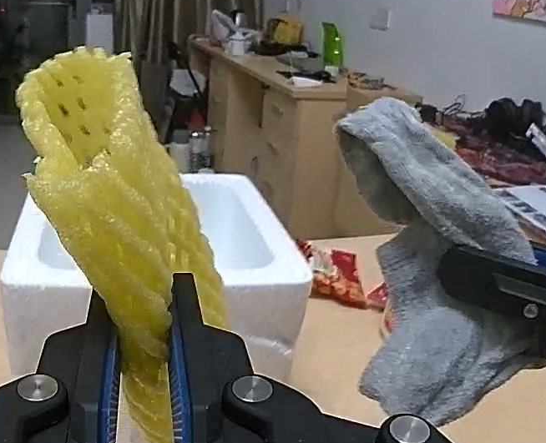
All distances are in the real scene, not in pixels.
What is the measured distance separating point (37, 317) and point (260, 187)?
1.969 meters

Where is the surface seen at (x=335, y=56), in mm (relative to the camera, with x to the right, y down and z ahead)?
(337, -811, 2493)

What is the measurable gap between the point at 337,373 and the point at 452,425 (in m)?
0.119

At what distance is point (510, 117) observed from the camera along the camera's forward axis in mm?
1287

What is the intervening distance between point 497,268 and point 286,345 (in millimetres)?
175

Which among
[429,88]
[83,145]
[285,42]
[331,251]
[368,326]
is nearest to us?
[83,145]

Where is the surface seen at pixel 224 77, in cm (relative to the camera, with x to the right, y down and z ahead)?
(-24.6, -76.2, 264.7)

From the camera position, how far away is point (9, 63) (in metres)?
3.240

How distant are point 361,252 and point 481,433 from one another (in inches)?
12.90

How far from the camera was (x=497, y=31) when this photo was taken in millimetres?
1507

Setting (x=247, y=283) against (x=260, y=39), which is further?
(x=260, y=39)

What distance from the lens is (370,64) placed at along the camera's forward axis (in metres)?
2.280

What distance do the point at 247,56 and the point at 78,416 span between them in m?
2.657

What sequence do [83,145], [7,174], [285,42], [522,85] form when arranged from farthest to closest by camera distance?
[285,42]
[7,174]
[522,85]
[83,145]

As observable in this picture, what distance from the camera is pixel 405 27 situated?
6.550 feet

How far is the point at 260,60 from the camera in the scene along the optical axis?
8.069 ft

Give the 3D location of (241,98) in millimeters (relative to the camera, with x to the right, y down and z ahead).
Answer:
(-149, -619, 2546)

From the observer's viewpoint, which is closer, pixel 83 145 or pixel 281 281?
pixel 83 145

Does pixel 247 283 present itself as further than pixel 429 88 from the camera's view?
No

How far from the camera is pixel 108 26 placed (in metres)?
3.313

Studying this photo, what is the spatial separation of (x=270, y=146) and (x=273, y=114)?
0.137m

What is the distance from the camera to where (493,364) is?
0.156 m

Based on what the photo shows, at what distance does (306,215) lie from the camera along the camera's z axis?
77.24 inches
